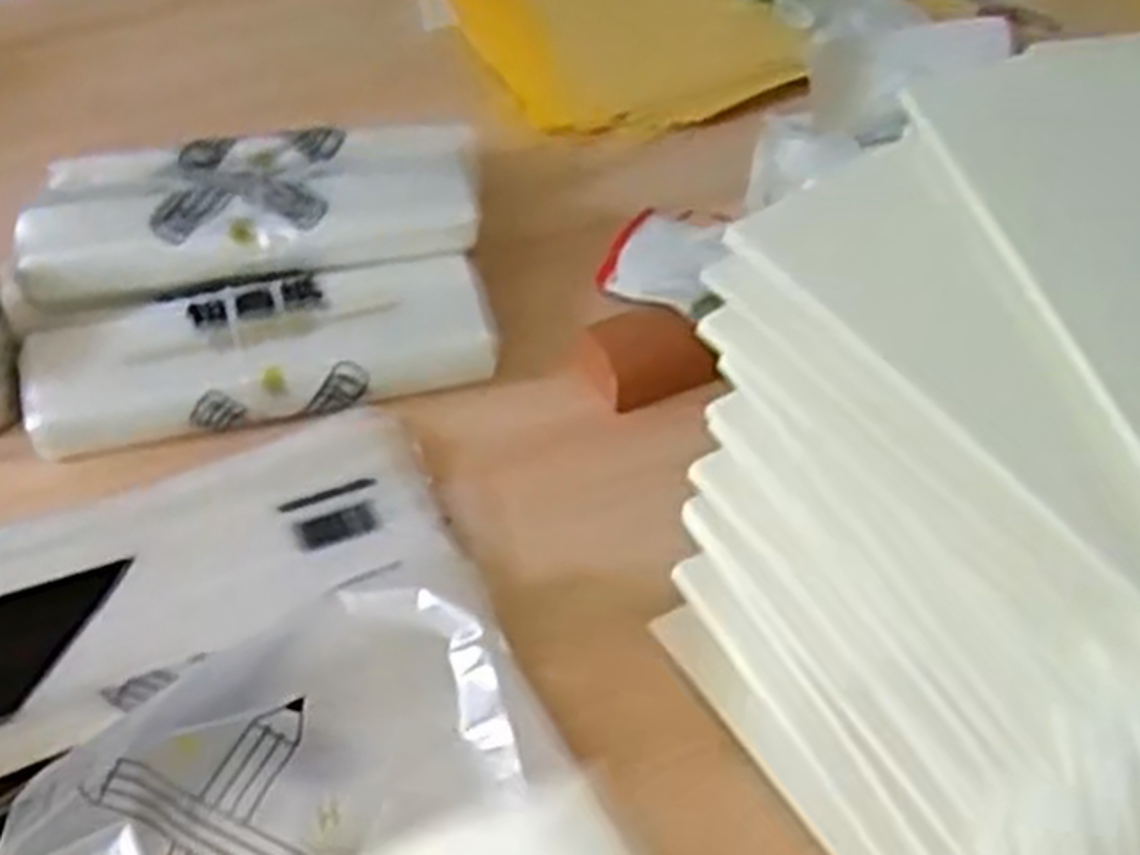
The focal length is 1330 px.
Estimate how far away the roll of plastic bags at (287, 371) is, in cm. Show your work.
Opposite edges: (21, 395), (492, 313)
True size ~ 30.6 cm
Apparent size = sqrt((492 - 21)**2 + (395 - 313)**2) = 478 px
Depth = focal length * true size / apparent size = 1330 * 30.6 / 478 = 85.1 cm
